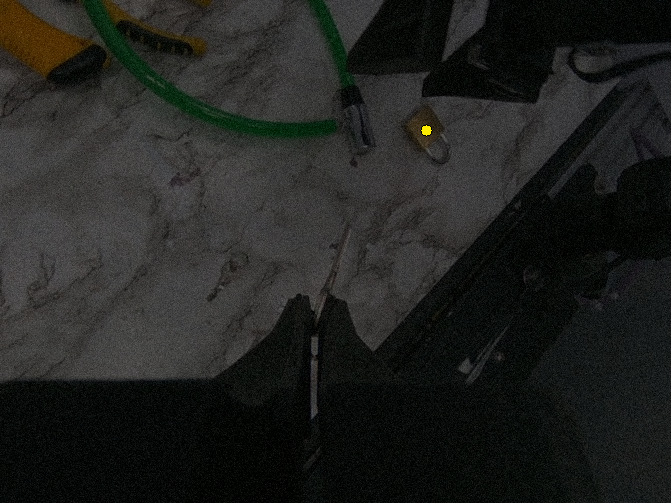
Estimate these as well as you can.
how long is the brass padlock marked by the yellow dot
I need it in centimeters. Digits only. 6.1
